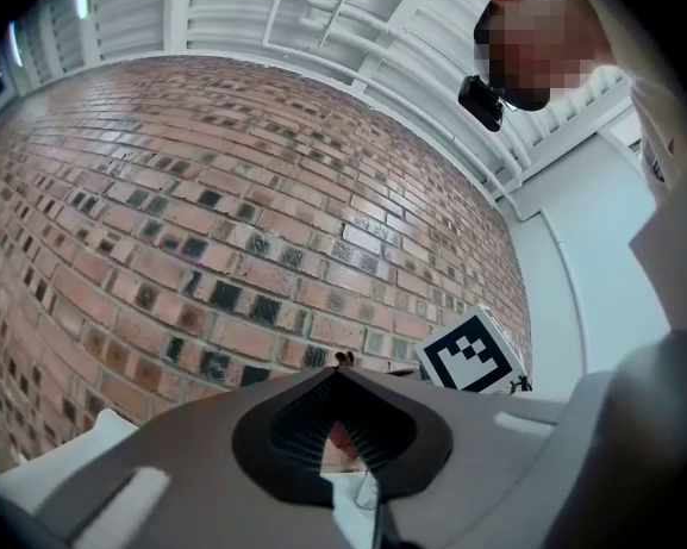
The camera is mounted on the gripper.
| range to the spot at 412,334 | 43.4 centimetres |
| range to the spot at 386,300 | 43.2 centimetres |
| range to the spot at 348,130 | 64.6 centimetres |
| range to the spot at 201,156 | 34.3 centimetres |
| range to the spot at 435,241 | 61.5 centimetres |
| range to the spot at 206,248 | 29.2 centimetres |
